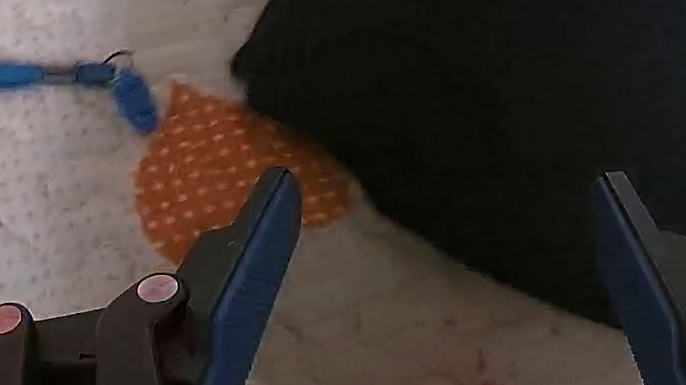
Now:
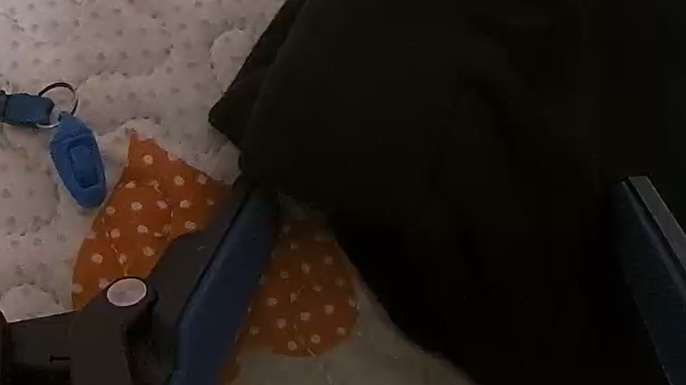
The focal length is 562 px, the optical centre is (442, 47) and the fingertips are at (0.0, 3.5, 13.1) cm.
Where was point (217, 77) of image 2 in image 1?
[233, 40]
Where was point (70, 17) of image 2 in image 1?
[121, 9]
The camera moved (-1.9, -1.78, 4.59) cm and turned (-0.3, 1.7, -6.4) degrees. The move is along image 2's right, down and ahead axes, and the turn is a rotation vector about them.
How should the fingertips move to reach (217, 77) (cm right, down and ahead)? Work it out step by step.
Match in image 1: (233, 40)
Lens distortion: small
With the camera's turn undone = (233, 40) rotated by (0.3, -1.7, 6.4) degrees = (216, 12)
Parallax in y = 12 - 77 = -65 px
Pixels from centre = 12 - 47 = -35 px
Depth = (focal length · move down - pixels from centre · move ahead) / parallax = (562 · (-1.78) - (-35) · 4.59) / (-65) = (-1000.36 - (-160.65)) / (-65) = -839.71 / (-65) = 12.9 cm
Right of the camera ≈ -5.5 cm
Down from the camera ≈ 0.7 cm
Offset = (right, down, depth) - fingertips = (-5.5, 0.7, 12.9) - (0.0, 3.5, 13.1) = (-5.5, -2.8, -0.2) cm
Would the fingertips close on that exact spot? no
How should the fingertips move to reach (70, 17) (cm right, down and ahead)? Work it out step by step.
Match in image 1: (121, 9)
Lens distortion: too large to triangulate
Depth ≈ 11.2 cm
Right of the camera ≈ -8.8 cm
Down from the camera ≈ -0.7 cm
Offset = (right, down, depth) - fingertips = (-8.8, -0.7, 11.2) - (0.0, 3.5, 13.1) = (-8.8, -4.2, -1.9) cm
Would the fingertips close on that exact spot? no
